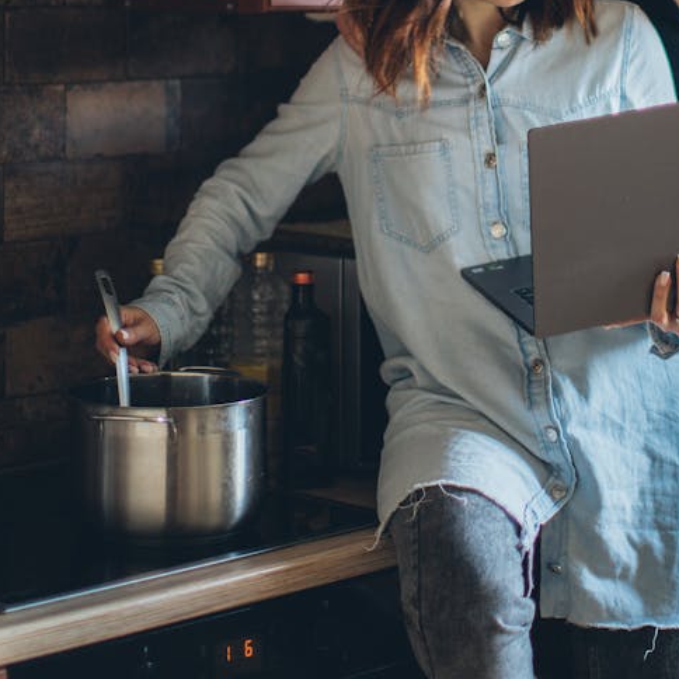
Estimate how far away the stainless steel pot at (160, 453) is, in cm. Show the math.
Opposite edges: (79, 453), (265, 453)
True size ≈ 19.5 cm
Size in the image = 265 − 79 = 186 px
Focal length ≈ 1870 px
Distance = focal length × true size ÷ size in the image = 1870 × 19.5 ÷ 186 = 196.0 cm
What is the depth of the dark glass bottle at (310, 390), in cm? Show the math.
Opposite edges: (307, 271), (306, 485)
True size ≈ 25.8 cm
Size in the image = √((307 − 306)² + (485 − 271)²) = 214 px
Distance = focal length × true size ÷ size in the image = 1870 × 25.8 ÷ 214 = 225.4 cm
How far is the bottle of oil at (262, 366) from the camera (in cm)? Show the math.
Opposite edges: (278, 271), (269, 476)
True size ≈ 26.3 cm
Size in the image = √((278 − 269)² + (476 − 271)²) = 205 px
Distance = focal length × true size ÷ size in the image = 1870 × 26.3 ÷ 205 = 239.9 cm
